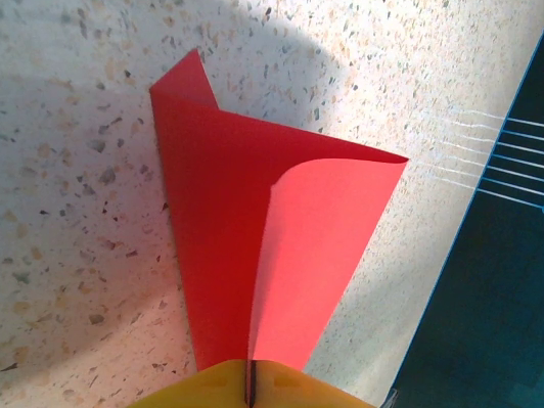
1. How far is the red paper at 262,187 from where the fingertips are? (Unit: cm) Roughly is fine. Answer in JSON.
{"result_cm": 5}
